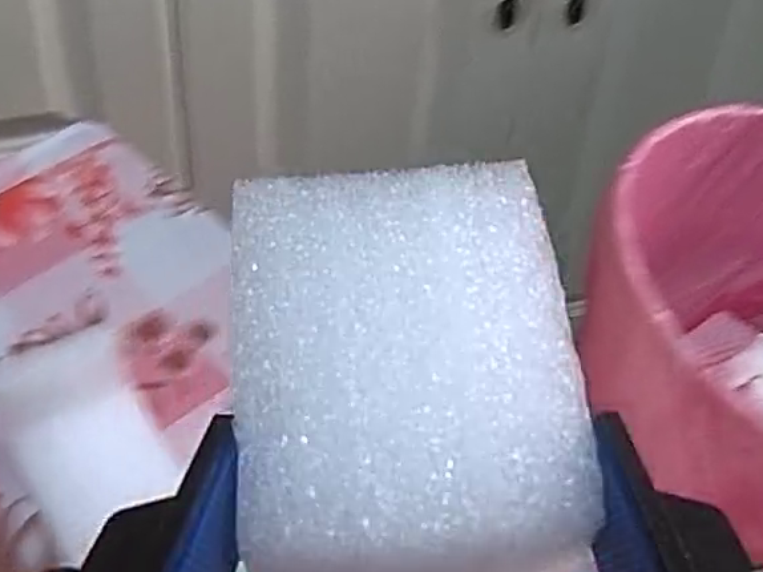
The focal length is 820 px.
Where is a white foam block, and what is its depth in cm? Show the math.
Position in the image: (418, 466)
Edges: (234, 400), (584, 387)
Span in pixels = √((584 - 234)² + (400 - 387)²) = 350 px
Physical span ≈ 4.9 cm
Depth = focal length × physical span / span in pixels = 820 × 4.9 / 350 = 11.5 cm
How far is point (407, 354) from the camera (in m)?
0.112
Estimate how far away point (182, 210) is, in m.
0.403
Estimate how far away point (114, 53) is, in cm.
56.6
